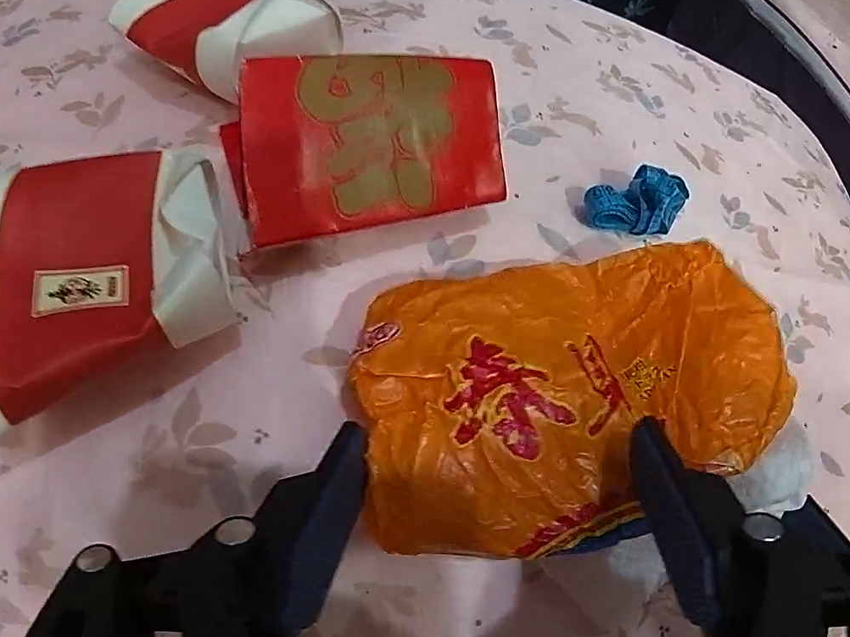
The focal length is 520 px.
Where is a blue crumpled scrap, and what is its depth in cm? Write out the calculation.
Pixel: (637, 198)
Opposite edges: (628, 234), (641, 164)
Span in the image = √((641 − 628)² + (234 − 164)²) = 71 px
True span ≈ 3.1 cm
Depth = focal length × true span ÷ span in the image = 520 × 3.1 ÷ 71 = 22.7 cm
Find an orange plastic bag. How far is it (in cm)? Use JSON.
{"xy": [573, 393], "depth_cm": 12.6}
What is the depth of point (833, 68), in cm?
41.9
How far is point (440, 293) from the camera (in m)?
0.141
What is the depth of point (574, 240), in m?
0.207
